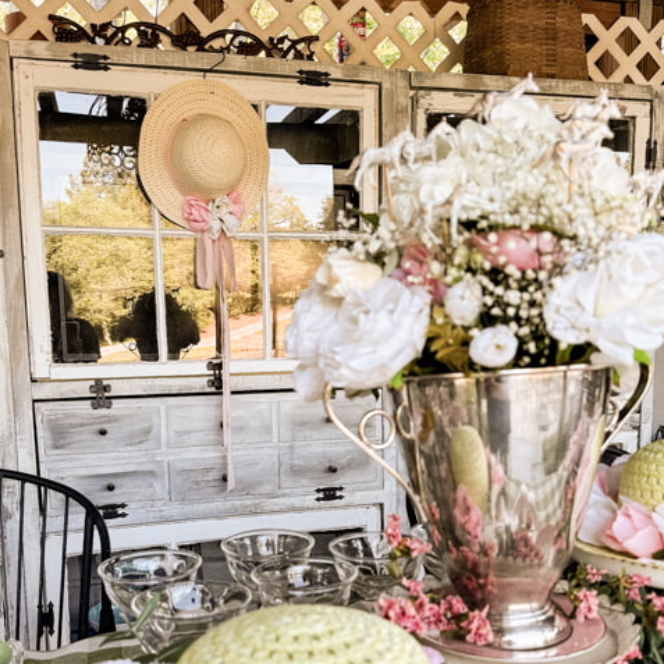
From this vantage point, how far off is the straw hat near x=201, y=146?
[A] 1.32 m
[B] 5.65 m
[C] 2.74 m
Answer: C
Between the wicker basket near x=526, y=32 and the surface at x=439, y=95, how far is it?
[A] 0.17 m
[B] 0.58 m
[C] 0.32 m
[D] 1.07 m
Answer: C
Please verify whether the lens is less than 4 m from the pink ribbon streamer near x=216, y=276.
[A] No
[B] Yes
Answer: B
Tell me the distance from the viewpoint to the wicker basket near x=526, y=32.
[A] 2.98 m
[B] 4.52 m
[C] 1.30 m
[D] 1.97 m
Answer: A
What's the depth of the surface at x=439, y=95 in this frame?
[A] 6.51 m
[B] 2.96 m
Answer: B
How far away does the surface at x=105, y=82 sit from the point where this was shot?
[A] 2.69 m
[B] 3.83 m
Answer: A
